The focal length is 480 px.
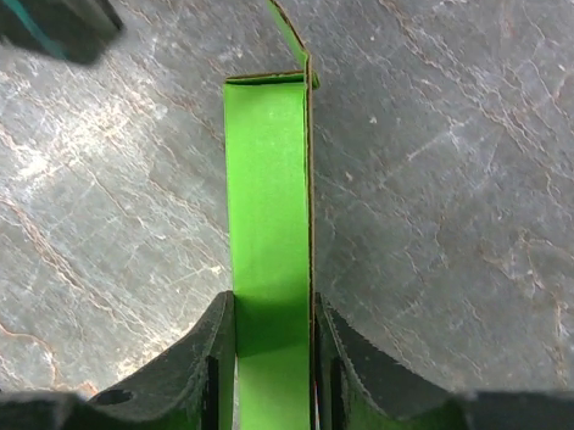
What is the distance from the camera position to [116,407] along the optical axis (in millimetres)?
66

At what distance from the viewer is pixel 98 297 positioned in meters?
0.219

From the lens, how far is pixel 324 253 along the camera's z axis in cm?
21.7

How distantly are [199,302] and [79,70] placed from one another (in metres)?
0.115

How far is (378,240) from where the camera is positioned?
0.708 ft

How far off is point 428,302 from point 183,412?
176 mm

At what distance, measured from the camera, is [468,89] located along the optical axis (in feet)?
0.684

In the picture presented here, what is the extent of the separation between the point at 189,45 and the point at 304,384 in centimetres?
14.8

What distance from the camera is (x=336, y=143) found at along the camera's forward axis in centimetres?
21.1

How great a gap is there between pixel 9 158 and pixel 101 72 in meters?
0.057

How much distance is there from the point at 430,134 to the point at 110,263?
155mm

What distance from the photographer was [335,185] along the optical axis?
0.699 feet

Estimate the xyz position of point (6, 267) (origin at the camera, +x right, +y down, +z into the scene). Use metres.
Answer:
(-0.131, 0.024, 0.218)

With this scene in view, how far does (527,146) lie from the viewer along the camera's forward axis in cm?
21.1

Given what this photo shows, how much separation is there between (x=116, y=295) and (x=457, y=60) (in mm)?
184

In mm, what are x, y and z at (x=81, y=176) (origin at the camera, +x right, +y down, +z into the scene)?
(-92, -17, 213)

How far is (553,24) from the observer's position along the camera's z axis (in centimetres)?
20.5

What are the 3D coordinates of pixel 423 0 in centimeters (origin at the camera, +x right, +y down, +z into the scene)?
(5.7, -8.9, 20.4)
